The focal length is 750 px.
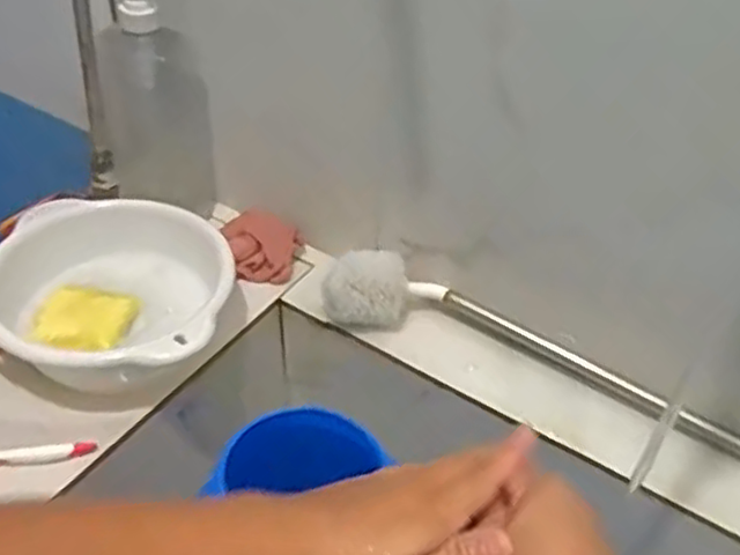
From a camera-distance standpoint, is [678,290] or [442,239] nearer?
[678,290]

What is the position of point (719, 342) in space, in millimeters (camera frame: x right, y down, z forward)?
(298, 56, 627)

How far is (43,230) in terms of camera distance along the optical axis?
702 mm

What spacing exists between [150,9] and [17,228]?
232 mm

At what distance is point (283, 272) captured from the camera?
0.78 m

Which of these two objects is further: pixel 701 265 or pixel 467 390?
pixel 467 390

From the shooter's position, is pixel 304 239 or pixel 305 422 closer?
pixel 305 422

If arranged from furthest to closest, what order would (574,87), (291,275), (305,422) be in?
(291,275) > (574,87) > (305,422)

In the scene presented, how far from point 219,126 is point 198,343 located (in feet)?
0.88

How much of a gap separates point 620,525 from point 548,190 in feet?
0.98

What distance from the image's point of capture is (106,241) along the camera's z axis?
0.74 m

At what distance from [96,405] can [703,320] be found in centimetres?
52.7

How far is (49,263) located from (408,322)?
34.2 cm

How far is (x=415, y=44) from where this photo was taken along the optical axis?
2.078ft

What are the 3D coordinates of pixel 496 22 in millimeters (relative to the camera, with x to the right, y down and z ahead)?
(100, -201, 588)

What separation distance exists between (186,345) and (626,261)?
38.3cm

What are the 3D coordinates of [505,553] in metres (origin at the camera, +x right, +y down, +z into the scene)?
(0.072, 0.146, 0.396)

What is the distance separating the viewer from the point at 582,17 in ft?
1.91

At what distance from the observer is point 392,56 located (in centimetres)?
64.9

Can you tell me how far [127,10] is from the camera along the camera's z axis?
27.02 inches

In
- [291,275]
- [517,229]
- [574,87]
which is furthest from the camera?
[291,275]

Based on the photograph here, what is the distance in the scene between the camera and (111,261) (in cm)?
74.6

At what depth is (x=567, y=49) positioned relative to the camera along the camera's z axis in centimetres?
59.5
